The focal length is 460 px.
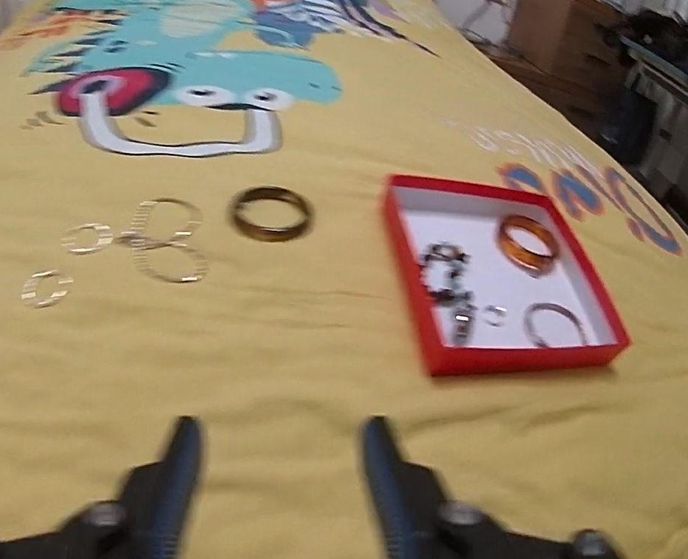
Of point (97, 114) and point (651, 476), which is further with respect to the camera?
point (97, 114)

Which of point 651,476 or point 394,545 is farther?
point 651,476

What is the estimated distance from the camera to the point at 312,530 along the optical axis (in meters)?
0.240

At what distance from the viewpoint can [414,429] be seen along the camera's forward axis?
298mm

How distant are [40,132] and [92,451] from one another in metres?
0.460

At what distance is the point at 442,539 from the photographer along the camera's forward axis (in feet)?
0.237

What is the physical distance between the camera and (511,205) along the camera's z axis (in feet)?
1.589

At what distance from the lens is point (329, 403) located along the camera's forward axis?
30.1 centimetres

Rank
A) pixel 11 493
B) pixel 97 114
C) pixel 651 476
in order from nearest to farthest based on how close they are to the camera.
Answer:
1. pixel 11 493
2. pixel 651 476
3. pixel 97 114

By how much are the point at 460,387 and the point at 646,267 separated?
38.2cm

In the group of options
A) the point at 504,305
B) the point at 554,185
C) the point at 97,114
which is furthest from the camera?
the point at 554,185

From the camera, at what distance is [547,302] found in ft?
1.362

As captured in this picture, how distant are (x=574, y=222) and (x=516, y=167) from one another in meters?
0.121

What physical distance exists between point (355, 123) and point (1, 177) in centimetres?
45.6

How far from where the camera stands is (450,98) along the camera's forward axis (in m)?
0.790

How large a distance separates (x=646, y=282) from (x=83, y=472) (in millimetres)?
620

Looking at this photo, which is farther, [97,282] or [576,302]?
[576,302]

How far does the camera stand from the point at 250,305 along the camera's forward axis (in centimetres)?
34.6

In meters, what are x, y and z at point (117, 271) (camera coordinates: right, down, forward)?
(-0.186, -0.008, 0.341)

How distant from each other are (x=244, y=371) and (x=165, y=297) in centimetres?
9.1

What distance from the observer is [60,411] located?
0.251 metres

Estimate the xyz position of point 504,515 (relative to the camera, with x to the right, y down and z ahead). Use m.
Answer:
(0.111, 0.152, 0.258)

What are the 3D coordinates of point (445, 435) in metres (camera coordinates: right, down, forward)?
(0.072, 0.107, 0.297)
